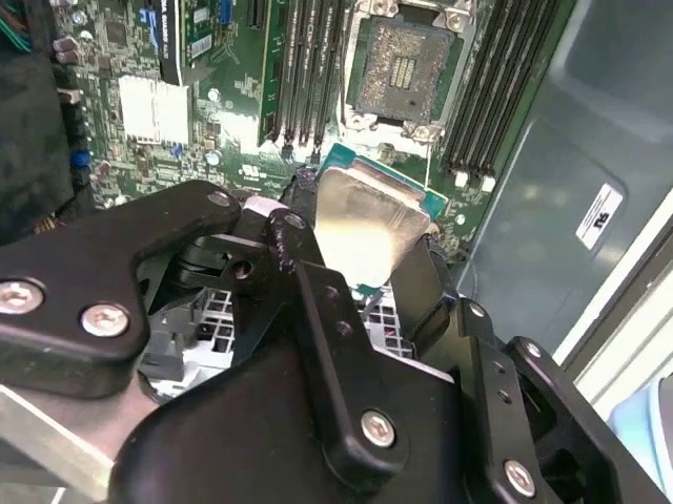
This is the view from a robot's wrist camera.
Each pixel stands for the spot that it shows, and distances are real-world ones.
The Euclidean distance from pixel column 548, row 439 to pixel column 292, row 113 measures 24.4 centimetres.
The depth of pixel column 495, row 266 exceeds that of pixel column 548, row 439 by 20.3 centimetres.
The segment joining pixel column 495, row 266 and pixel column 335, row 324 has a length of 25.0 centimetres.
